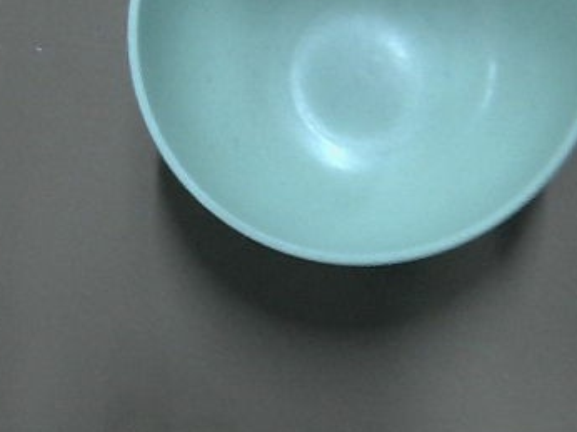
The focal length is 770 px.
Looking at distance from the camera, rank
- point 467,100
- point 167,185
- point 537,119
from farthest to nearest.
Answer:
point 167,185 > point 467,100 > point 537,119

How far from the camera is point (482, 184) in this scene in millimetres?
232

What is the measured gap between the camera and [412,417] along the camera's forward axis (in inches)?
10.38

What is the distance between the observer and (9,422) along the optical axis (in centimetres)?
28.3

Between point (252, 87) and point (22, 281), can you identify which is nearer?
point (252, 87)

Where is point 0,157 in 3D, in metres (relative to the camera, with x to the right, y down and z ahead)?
(-0.105, -0.021, 0.290)

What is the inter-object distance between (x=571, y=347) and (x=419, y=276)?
0.06 m

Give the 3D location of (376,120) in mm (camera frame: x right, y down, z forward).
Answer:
(30, -32, 263)

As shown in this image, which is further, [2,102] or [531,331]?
[2,102]

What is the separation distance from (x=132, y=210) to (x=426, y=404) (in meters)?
0.12

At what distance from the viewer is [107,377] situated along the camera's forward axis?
279 mm

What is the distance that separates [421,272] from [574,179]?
6.1 cm

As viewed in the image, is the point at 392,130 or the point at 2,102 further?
the point at 2,102

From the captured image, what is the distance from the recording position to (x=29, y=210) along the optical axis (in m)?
0.29

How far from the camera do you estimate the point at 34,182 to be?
288 millimetres

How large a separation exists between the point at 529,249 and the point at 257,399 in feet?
0.36

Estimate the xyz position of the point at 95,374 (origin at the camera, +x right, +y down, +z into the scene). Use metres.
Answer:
(-0.070, 0.057, 0.280)

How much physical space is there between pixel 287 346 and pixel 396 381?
0.04m

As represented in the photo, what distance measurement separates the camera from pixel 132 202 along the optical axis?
0.28 m

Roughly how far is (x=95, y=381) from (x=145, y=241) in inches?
2.12

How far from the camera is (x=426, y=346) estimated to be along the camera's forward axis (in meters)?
0.27

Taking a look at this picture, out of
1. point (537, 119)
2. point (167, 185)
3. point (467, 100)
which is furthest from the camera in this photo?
point (167, 185)

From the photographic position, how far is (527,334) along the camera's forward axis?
0.853 ft
